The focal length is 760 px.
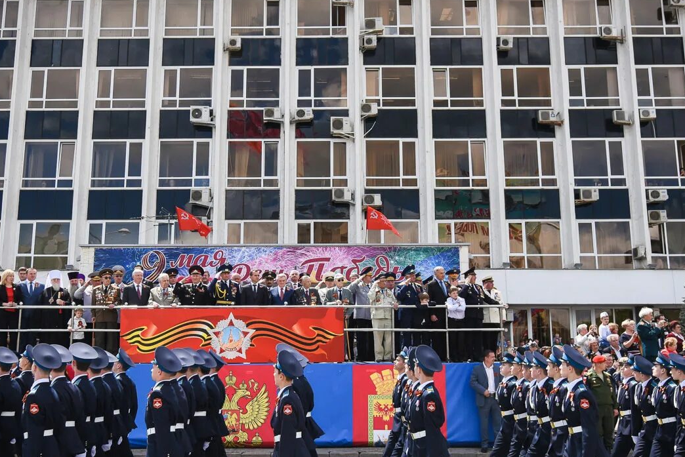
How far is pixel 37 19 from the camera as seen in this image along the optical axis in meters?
34.4

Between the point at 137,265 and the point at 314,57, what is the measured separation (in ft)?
54.7

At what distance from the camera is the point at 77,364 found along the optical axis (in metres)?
8.90

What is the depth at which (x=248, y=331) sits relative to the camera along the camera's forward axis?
15.5 m

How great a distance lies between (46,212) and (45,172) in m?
1.80

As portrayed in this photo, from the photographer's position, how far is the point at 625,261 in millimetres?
30778

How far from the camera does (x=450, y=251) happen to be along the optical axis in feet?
67.9

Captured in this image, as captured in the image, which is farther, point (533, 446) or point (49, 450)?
point (533, 446)

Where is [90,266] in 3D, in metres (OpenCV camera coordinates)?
(-6.65, 1.01, 20.22)

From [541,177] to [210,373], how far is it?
24365 millimetres

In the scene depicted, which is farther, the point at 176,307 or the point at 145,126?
the point at 145,126

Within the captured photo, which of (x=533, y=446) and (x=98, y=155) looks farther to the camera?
(x=98, y=155)

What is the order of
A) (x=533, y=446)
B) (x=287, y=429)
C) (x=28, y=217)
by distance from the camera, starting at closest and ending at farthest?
(x=287, y=429) < (x=533, y=446) < (x=28, y=217)

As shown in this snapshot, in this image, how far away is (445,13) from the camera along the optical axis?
33941 millimetres

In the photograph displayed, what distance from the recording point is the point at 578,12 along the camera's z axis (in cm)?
3368

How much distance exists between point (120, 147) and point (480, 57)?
16.1m

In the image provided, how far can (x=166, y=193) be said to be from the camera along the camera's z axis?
105 ft

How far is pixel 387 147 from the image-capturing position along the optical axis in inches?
1266

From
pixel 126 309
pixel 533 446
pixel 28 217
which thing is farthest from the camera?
pixel 28 217

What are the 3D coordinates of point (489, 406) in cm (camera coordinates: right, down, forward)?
(297, 358, 1505)

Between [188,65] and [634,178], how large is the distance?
19.8m

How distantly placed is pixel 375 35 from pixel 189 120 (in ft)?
29.0

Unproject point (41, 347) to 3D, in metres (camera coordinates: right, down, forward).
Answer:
(-3.26, 1.30, 8.30)
